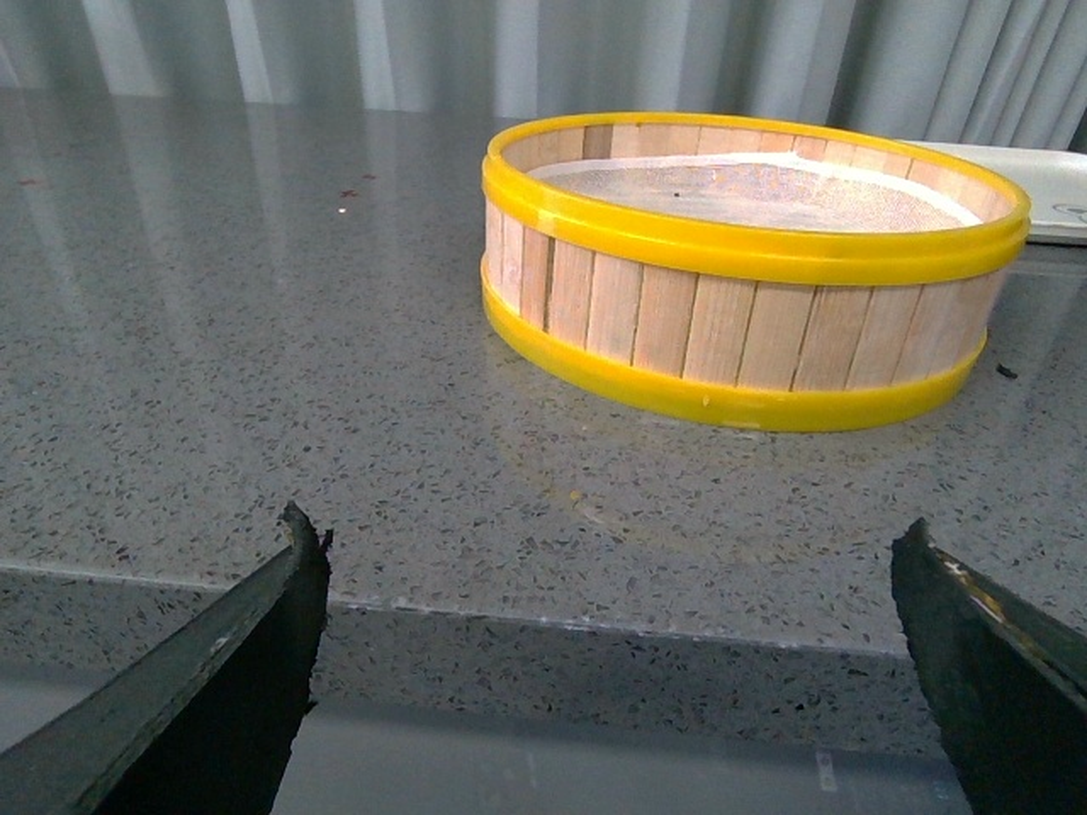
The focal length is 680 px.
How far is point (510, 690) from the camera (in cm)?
17.1
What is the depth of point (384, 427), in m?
0.23
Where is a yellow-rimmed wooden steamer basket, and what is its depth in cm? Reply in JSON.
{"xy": [700, 318], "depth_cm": 21.5}
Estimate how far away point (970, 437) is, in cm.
23.4
